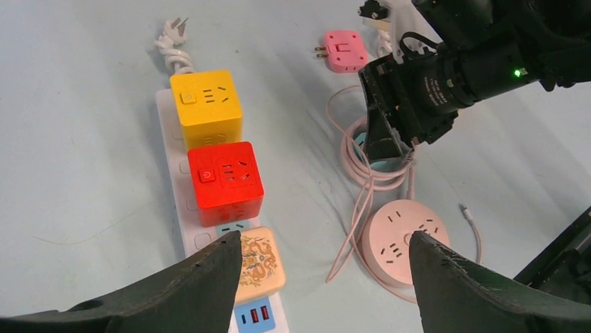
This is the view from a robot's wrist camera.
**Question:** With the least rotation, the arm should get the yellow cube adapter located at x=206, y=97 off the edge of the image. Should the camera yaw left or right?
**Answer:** right

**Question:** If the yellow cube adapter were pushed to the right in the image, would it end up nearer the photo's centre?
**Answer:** yes

